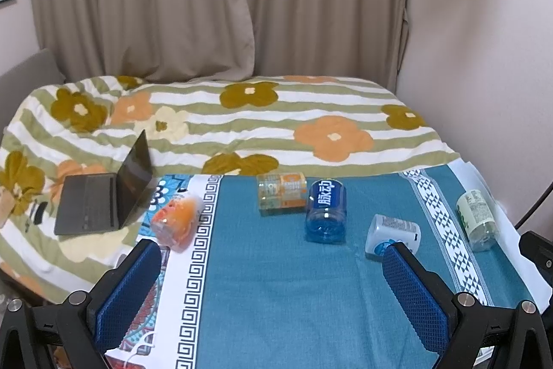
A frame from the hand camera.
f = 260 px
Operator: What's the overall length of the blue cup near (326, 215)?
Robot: approx. 4.1 inches
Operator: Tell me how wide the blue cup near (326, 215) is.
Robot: approx. 2.4 inches
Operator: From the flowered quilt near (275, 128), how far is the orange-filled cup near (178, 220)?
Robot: approx. 26.7 inches
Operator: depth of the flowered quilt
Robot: approx. 38.9 inches
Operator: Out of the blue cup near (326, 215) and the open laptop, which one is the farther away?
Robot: the open laptop
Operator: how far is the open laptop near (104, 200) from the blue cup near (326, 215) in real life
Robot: approx. 27.3 inches
